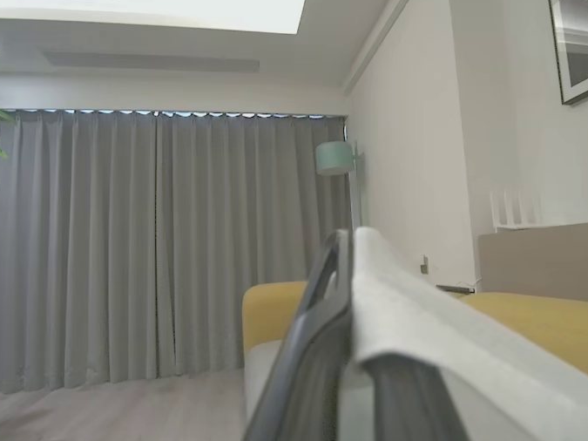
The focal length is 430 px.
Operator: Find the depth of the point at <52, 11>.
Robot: 2.71 m.
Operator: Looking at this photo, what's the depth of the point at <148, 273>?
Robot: 3.41 m.
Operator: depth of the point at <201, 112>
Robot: 3.57 m.
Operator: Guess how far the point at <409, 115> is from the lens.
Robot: 2.31 m.
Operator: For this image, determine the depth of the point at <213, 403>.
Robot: 2.59 m.
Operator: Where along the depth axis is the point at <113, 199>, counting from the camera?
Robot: 3.44 m.
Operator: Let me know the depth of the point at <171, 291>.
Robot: 3.41 m.
